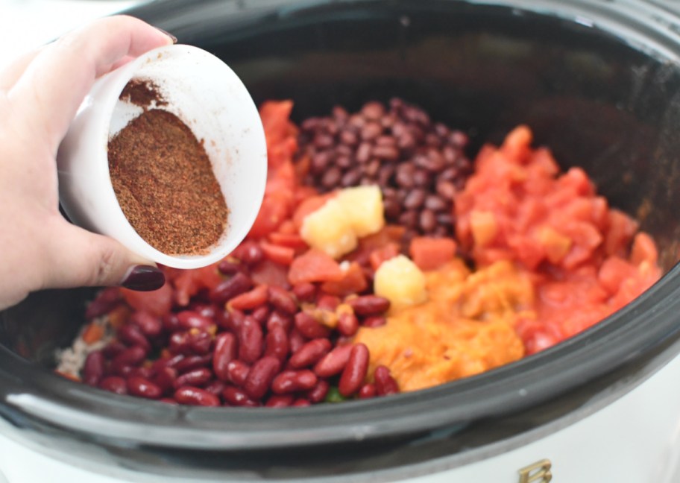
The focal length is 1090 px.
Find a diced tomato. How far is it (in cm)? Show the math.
Location: (314, 268)
Endpoints: (288, 270), (339, 267)
Apparent span = sqrt((339 - 288)**2 + (270 - 267)**2) = 51 px
Real span ~ 1.9 cm
Distance = focal length * real span / apparent span = 1090 * 1.9 / 51 = 40.6 cm
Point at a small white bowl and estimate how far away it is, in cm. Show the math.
Location: (206, 121)
Endpoints: (59, 188), (256, 112)
Apparent span = sqrt((256 - 59)**2 + (188 - 112)**2) = 211 px
Real span ~ 6.6 cm
Distance = focal length * real span / apparent span = 1090 * 6.6 / 211 = 34.1 cm
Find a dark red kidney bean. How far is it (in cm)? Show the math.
Location: (354, 370)
Endpoints: (345, 396), (364, 344)
Apparent span = sqrt((364 - 345)**2 + (396 - 344)**2) = 55 px
Real span ~ 1.8 cm
Distance = focal length * real span / apparent span = 1090 * 1.8 / 55 = 35.7 cm
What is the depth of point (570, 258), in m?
0.429
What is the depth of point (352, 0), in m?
0.458
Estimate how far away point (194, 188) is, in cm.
34.7
